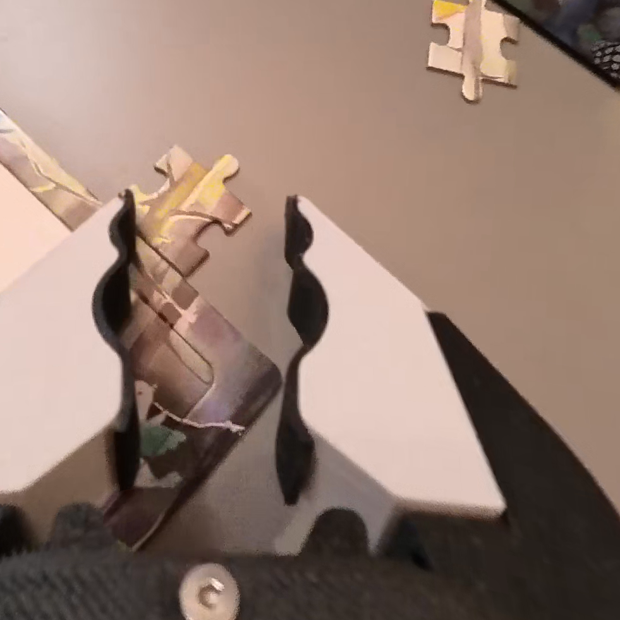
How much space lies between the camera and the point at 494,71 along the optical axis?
0.641ft

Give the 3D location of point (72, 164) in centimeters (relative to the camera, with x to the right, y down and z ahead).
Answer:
(-7.8, -4.7, 14.8)

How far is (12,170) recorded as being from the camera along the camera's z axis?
14.3cm

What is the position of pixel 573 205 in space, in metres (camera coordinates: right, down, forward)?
(0.087, -0.038, 0.194)

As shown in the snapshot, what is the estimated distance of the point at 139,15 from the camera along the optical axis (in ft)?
0.535

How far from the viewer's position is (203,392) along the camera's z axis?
0.149 meters

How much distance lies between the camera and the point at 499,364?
176 mm

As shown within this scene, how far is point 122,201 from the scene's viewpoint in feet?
0.382

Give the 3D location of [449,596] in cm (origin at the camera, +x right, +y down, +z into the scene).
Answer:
(1.2, 2.7, 5.8)

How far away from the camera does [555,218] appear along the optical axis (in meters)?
0.191

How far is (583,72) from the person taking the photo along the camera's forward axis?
0.206 metres

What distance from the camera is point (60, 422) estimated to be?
6.8 cm
